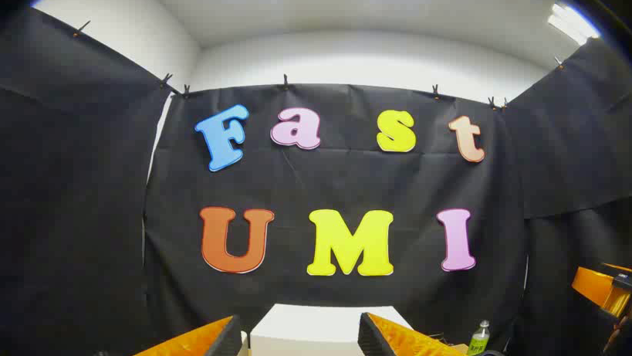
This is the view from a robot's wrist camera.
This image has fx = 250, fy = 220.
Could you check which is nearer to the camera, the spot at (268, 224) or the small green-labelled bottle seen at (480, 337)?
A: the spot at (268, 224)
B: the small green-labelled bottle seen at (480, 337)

B: the small green-labelled bottle seen at (480, 337)

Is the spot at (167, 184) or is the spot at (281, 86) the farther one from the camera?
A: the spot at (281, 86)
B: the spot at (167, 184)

A: the spot at (281, 86)

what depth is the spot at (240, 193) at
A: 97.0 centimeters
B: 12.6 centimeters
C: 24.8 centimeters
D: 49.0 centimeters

A: 97.0 centimeters

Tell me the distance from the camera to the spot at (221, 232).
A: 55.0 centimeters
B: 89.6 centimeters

B: 89.6 centimeters

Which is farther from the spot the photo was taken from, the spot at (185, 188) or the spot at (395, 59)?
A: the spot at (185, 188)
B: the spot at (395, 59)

B: the spot at (395, 59)

